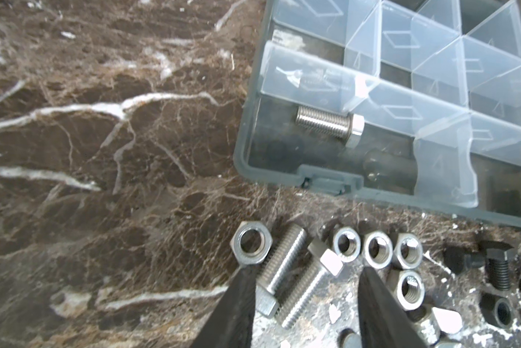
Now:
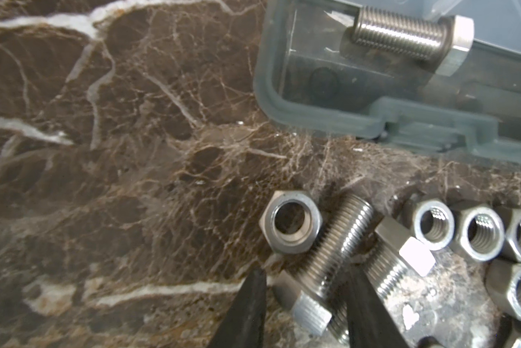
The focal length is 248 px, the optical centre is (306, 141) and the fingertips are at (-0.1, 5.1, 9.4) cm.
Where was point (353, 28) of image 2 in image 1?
[295, 117]
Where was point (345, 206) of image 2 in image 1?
[288, 231]
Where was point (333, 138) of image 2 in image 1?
[282, 186]
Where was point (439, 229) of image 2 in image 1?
[352, 248]
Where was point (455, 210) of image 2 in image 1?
[361, 234]
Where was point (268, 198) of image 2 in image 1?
[236, 227]
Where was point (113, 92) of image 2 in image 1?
[133, 155]
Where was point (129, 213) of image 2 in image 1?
[136, 239]
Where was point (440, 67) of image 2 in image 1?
[347, 143]
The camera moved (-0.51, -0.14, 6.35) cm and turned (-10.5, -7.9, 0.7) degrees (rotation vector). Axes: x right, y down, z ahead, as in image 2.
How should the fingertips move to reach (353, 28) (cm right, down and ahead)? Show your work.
Same point in image 1: (295, 117)
Lens distortion: small, but non-square pixels can throw off triangulation
Estimated depth ≈ 11.8 cm
Right of the camera ≈ 2.3 cm
Down from the camera ≈ -5.0 cm
From the fingertips = (right, down, depth) − fingertips = (2.3, -5.0, 11.8) − (-0.1, 5.1, 9.4) = (2.4, -10.1, 2.4) cm
Between the fingers? no
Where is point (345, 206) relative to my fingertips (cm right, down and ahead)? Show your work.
Same point in image 1: (288, 231)
Lens distortion: small, but non-square pixels can throw off triangulation
Estimated depth ≈ 10.8 cm
Right of the camera ≈ 1.7 cm
Down from the camera ≈ 2.6 cm
From the fingertips = (right, down, depth) − fingertips = (1.7, 2.6, 10.8) − (-0.1, 5.1, 9.4) = (1.8, -2.5, 1.4) cm
Between the fingers? no
